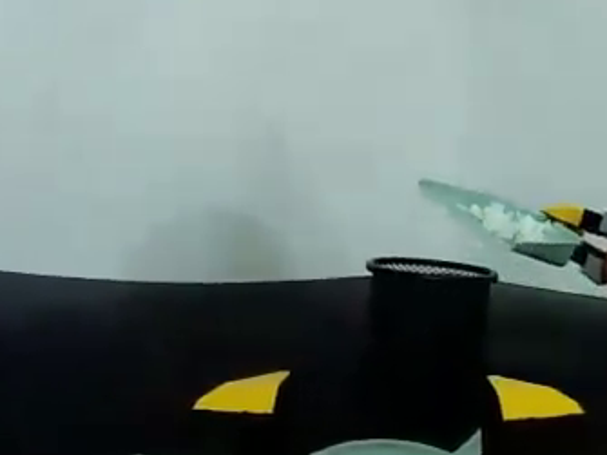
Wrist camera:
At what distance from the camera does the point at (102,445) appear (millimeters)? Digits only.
156
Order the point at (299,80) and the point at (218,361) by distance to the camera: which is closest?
point at (218,361)
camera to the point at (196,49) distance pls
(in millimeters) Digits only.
533
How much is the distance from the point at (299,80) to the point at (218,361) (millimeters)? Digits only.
500
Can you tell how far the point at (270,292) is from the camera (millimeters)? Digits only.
559
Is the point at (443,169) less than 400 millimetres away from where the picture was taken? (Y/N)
N
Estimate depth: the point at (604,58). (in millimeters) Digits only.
535
